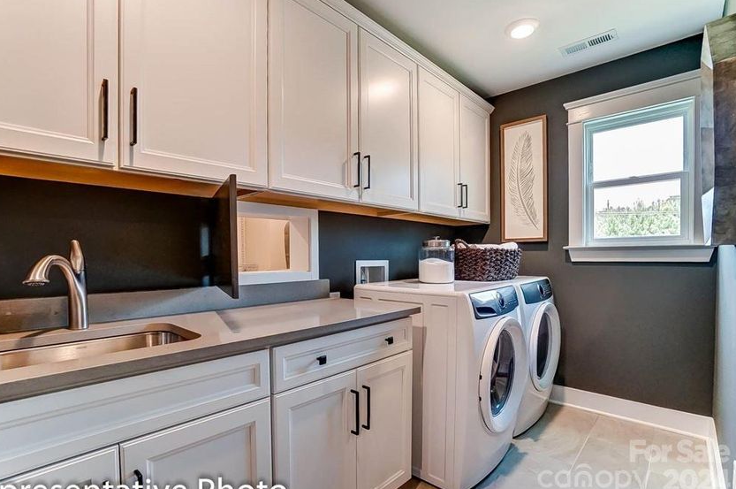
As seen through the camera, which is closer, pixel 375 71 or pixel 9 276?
pixel 9 276

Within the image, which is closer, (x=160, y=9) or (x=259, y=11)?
(x=160, y=9)

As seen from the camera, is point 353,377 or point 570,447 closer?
point 353,377

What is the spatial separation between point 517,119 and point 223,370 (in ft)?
9.61

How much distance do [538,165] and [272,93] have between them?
2.24 m

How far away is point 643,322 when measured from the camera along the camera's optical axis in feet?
8.06

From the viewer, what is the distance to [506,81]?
2.83 meters

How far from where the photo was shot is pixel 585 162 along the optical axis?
8.81ft

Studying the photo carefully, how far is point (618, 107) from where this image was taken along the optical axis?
8.30ft

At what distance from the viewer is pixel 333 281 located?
6.98 ft

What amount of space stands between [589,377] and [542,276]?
79cm

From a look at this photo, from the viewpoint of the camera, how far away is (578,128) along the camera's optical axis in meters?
2.70

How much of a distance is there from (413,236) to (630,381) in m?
1.79

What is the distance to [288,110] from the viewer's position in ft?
4.95

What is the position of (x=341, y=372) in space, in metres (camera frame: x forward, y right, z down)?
(1.34, -0.10, 0.49)

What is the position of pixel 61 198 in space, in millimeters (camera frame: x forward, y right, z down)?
(1226, -1088, -162)

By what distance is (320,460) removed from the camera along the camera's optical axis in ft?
4.13

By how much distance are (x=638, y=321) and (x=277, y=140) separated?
2633 millimetres

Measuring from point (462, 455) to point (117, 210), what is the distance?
1812 millimetres

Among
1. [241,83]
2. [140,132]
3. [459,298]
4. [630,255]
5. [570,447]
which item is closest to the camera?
[140,132]

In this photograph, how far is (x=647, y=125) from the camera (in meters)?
2.50

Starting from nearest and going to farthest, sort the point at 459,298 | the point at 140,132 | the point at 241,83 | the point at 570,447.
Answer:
the point at 140,132
the point at 241,83
the point at 459,298
the point at 570,447

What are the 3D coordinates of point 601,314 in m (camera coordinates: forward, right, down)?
(2.61, 1.69, 0.51)
